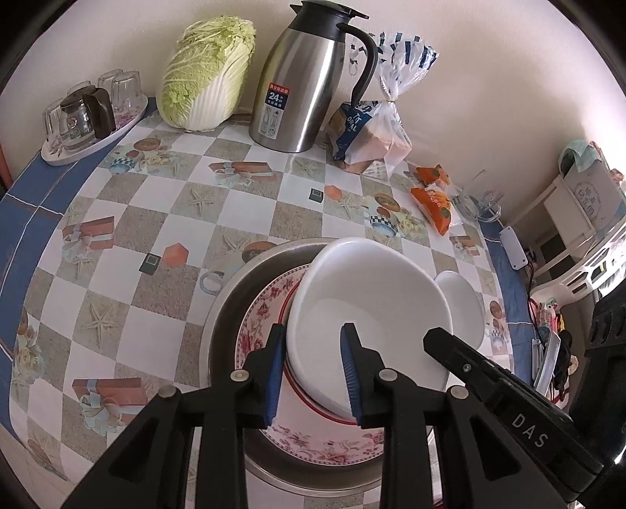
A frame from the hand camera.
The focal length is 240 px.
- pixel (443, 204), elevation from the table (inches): 1.6
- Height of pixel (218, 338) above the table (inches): 2.2
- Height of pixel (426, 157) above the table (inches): 1.1
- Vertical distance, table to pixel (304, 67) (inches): 6.0
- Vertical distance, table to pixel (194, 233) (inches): 0.0
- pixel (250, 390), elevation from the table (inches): 5.8
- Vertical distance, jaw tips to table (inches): 4.4
